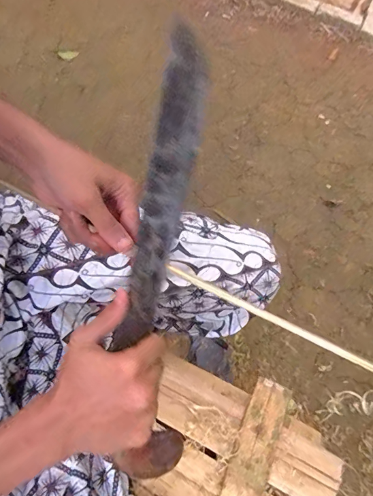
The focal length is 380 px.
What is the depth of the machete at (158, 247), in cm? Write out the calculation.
Edge pixels: (175, 25), (144, 478)
Real size ≈ 37.9 cm
Apparent size = √((175 − 144)² + (478 − 25)²) = 454 px
Depth = focal length × real size ÷ apparent size = 380 × 37.9 ÷ 454 = 31.7 cm
